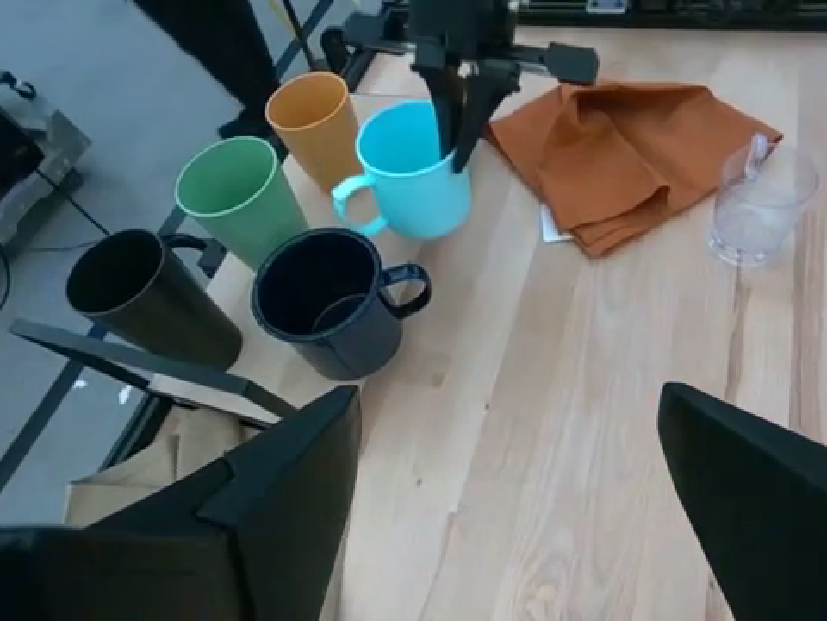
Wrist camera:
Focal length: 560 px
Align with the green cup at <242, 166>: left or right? Left.
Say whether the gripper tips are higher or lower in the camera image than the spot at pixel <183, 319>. Lower.
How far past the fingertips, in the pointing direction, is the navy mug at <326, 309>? 36.8 cm.
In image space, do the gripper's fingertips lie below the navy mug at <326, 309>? Yes.
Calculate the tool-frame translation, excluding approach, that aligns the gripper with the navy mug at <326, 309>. Left 13.1 cm / down 10.8 cm.
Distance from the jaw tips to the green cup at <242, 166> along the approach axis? 39.1 cm.
